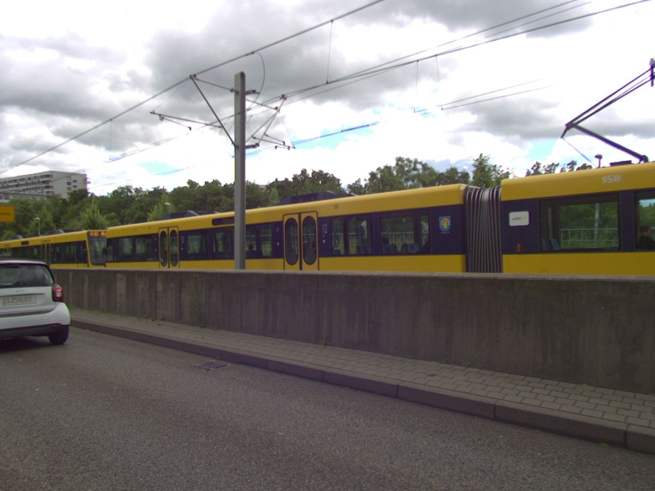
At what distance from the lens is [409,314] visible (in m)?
5.83

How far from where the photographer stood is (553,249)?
33.1 ft

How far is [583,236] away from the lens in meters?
9.77

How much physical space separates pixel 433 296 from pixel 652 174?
6.38m

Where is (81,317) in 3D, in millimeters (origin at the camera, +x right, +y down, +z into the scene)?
(-3888, 1098, 6913)

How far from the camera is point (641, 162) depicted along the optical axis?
10.1 meters

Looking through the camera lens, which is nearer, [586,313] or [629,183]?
[586,313]

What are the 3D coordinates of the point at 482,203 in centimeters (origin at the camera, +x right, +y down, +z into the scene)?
(364, -95, 1096)

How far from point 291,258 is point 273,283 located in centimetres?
722

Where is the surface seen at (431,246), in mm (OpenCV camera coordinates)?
(2947, 24, 13194)

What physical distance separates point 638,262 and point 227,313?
8004 millimetres

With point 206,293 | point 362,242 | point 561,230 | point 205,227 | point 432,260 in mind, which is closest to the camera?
point 206,293

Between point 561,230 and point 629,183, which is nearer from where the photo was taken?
point 629,183

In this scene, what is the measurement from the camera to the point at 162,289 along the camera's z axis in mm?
9314

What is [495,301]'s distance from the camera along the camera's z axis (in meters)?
5.20

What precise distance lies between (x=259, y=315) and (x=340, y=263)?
614 cm

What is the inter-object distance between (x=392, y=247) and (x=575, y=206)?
5761 mm

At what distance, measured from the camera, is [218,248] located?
18.1m

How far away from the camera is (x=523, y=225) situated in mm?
10644

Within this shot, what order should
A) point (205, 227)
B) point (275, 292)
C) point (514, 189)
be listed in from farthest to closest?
point (205, 227), point (514, 189), point (275, 292)

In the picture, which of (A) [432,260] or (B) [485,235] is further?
(A) [432,260]

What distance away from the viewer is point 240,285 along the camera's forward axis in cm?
781

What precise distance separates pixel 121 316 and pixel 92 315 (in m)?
3.29
